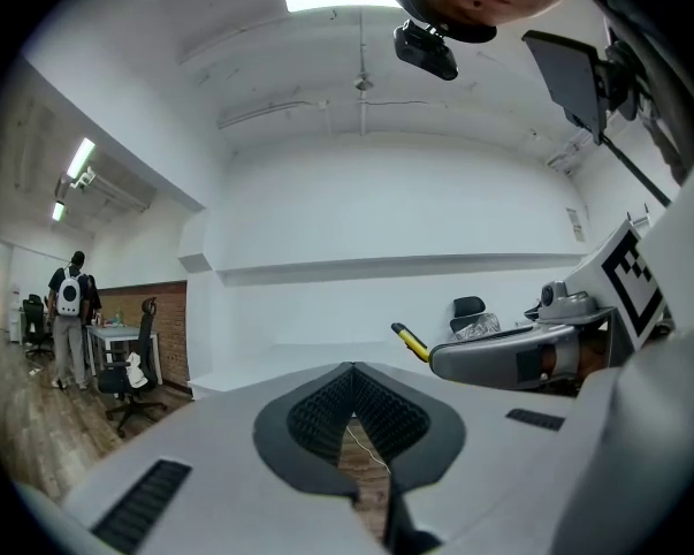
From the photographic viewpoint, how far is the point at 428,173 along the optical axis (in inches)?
58.50

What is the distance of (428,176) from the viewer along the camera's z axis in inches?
58.25

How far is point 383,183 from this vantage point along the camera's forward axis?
149.0 cm

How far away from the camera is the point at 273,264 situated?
1.43m

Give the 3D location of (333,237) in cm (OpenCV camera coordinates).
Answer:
(-11.6, -33.3, 143.3)

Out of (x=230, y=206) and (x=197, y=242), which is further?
(x=230, y=206)

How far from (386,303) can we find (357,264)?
42.4cm

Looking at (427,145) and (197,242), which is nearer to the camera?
(197,242)

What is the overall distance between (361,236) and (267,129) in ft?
5.44

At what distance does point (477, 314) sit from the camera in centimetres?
129.3

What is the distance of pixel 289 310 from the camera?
1.50 meters

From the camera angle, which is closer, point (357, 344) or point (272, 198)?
point (357, 344)

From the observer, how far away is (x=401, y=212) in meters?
1.44

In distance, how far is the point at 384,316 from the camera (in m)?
1.45

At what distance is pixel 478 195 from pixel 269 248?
2.10 meters

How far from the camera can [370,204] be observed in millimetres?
1463

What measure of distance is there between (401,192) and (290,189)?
104.2cm

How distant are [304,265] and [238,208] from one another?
3.114 feet

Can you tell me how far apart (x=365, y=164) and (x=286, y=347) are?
183.6 centimetres

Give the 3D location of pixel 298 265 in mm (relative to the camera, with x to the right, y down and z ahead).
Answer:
(-418, -105, 1476)

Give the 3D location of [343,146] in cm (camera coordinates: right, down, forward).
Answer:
(-4.2, -138.0, 159.0)
